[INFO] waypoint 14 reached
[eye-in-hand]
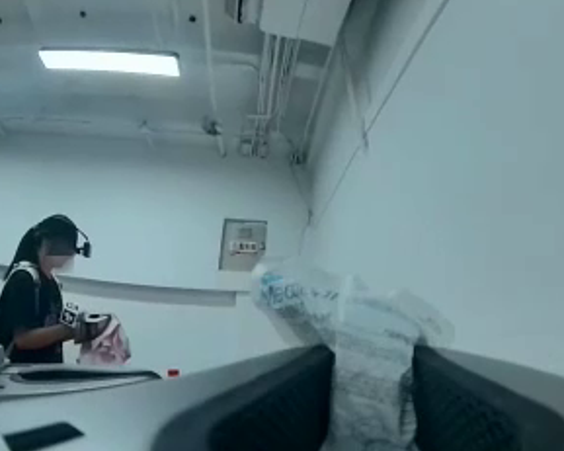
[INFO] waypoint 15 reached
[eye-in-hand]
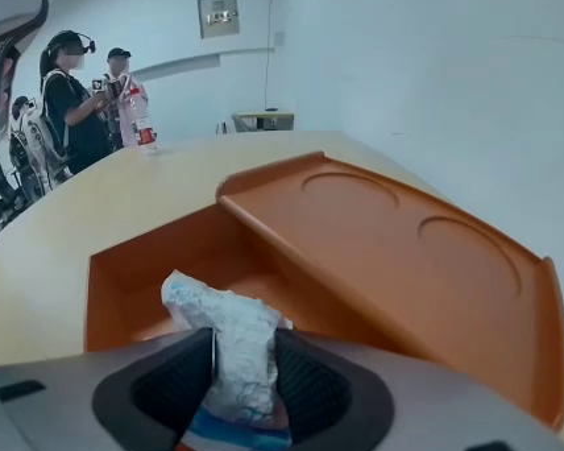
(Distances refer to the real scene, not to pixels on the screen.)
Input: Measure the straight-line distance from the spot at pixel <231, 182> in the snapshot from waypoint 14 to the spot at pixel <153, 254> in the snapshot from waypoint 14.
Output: I get 115 cm.
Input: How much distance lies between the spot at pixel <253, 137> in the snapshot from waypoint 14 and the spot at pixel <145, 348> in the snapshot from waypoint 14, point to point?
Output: Best guess: 248 cm.
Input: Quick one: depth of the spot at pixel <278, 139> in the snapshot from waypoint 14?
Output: Approximately 331 cm.
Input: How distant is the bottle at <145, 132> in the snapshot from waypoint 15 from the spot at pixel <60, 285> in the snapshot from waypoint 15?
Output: About 60 cm apart.
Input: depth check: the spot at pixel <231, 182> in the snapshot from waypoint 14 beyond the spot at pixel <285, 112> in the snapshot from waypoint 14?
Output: Yep
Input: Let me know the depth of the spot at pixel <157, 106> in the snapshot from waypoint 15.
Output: Looks like 224 cm.
